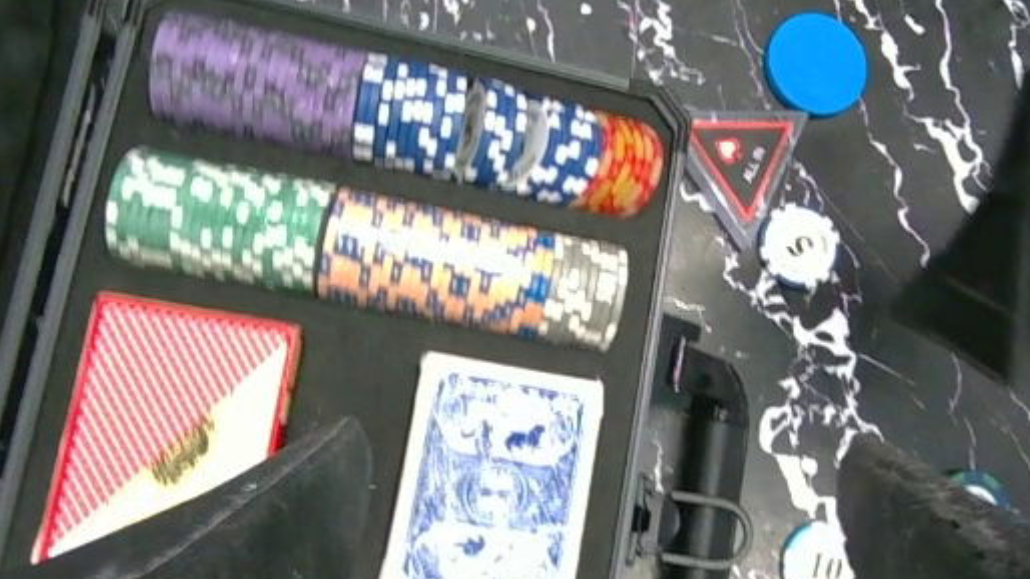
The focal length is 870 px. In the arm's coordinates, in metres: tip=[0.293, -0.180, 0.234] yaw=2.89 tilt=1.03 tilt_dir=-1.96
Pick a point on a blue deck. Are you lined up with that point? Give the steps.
Blue deck: pixel (491, 491)
Where the gripper would land if it went straight down: (500, 453)
Error right in the picture ≈ -0.003 m
Error up in the picture ≈ -0.013 m
Picture right, in the arm's axes = (cos(yaw), sin(yaw)) = (cos(2.89), sin(2.89)) = (-0.969, 0.249)
Picture up, in the arm's axes = (-sin(yaw), cos(yaw)) = (-0.249, -0.969)
Move = error right · picture right + error up · picture up = -0.003 · (-0.969, 0.249) + (-0.013) · (-0.249, -0.969) = (0.006, 0.012) m
Goal = tip + move = (0.293, -0.180) + (0.006, 0.012) = (0.299, -0.168) m
Distance to move = √(0.006² + 0.012²) = 0.013 m
Lined up (within 0.02 m)? 0.013 < 0.02, so yes
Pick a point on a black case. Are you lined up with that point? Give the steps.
Black case: pixel (357, 379)
Where the gripper would land if it went straight down: (500, 453)
Error right in the picture ≈ -0.049 m
Error up in the picture ≈ 0.026 m
Picture right, in the arm's axes = (cos(yaw), sin(yaw)) = (cos(2.89), sin(2.89)) = (-0.969, 0.249)
Picture up, in the arm's axes = (-sin(yaw), cos(yaw)) = (-0.249, -0.969)
Move = error right · picture right + error up · picture up = -0.049 · (-0.969, 0.249) + 0.026 · (-0.249, -0.969) = (0.041, -0.037) m
Goal = tip + move = (0.293, -0.180) + (0.041, -0.037) = (0.334, -0.217) m
Distance to move = √(0.041² + (-0.037)²) = 0.055 m
Lined up (within 0.02 m)? 0.055 ≥ 0.02, so no
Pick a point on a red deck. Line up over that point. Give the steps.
Red deck: pixel (167, 413)
Where the gripper would land if it went straight down: (500, 453)
Error right in the picture ≈ -0.108 m
Error up in the picture ≈ 0.012 m
Picture right, in the arm's axes = (cos(yaw), sin(yaw)) = (cos(2.89), sin(2.89)) = (-0.969, 0.249)
Picture up, in the arm's axes = (-sin(yaw), cos(yaw)) = (-0.249, -0.969)
Move = error right · picture right + error up · picture up = -0.108 · (-0.969, 0.249) + 0.012 · (-0.249, -0.969) = (0.102, -0.039) m
Goal = tip + move = (0.293, -0.180) + (0.102, -0.039) = (0.395, -0.219) m
Distance to move = √(0.102² + (-0.039)²) = 0.109 m
Already lined up (within 0.02 m)? 0.109 ≥ 0.02, so no
